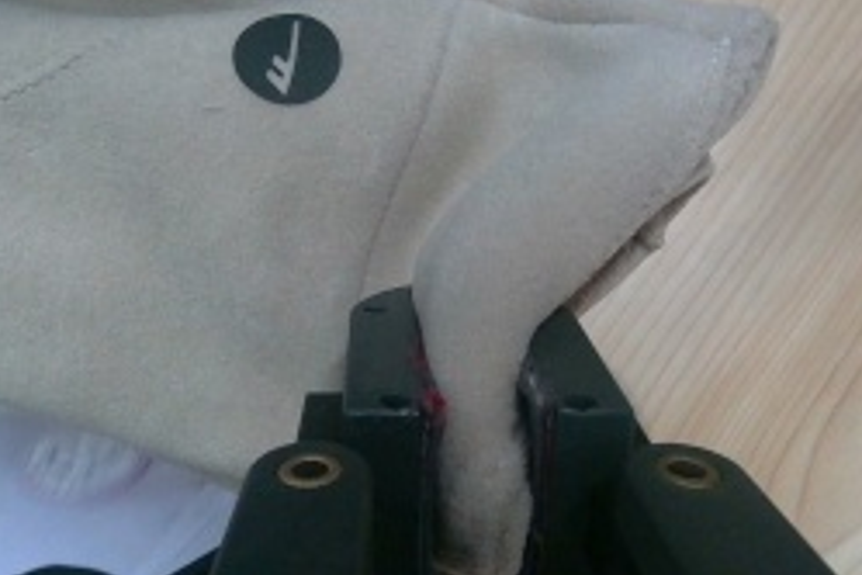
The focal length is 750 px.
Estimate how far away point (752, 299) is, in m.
0.227
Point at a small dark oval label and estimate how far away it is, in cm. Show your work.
Position in the image: (285, 53)
Edge pixels: (233, 58), (340, 58)
Span in pixels = 340 − 233 = 107 px
Physical span ≈ 1.6 cm
Depth = focal length × physical span ÷ span in pixels = 750 × 1.6 ÷ 107 = 11.2 cm
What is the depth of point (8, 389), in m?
0.100
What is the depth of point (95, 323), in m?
0.102
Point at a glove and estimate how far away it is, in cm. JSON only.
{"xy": [57, 185], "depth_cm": 10.3}
